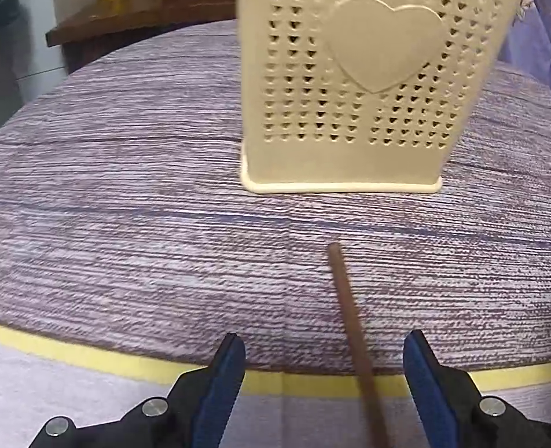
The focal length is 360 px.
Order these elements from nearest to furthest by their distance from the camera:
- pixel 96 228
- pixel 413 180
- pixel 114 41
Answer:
1. pixel 96 228
2. pixel 413 180
3. pixel 114 41

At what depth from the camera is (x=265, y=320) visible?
15.8 centimetres

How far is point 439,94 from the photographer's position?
16.7cm

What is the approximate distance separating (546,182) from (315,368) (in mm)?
253

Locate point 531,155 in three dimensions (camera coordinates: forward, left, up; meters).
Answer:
(0.265, -0.235, 0.069)

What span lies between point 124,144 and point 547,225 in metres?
0.323

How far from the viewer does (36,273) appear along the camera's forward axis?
172mm

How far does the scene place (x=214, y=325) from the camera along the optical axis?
15.7 cm

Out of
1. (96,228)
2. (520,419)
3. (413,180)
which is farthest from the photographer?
(413,180)

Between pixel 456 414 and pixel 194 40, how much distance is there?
46.7cm

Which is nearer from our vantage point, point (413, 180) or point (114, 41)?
point (413, 180)

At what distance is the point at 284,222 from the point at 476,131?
214 mm

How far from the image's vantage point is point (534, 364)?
13.6cm

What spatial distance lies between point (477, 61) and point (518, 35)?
2.315ft

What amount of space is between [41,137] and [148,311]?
22.3 centimetres

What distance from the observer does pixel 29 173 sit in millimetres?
233

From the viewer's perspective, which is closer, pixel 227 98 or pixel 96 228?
pixel 96 228

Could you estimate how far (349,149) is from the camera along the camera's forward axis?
195 millimetres

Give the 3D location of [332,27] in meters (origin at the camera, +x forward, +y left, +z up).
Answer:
(0.139, -0.022, 0.088)

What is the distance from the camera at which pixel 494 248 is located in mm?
189

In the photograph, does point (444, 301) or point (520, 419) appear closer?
point (520, 419)

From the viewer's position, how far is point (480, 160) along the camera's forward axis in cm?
25.1

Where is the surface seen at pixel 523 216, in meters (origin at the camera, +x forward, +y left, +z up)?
(0.209, -0.175, 0.008)
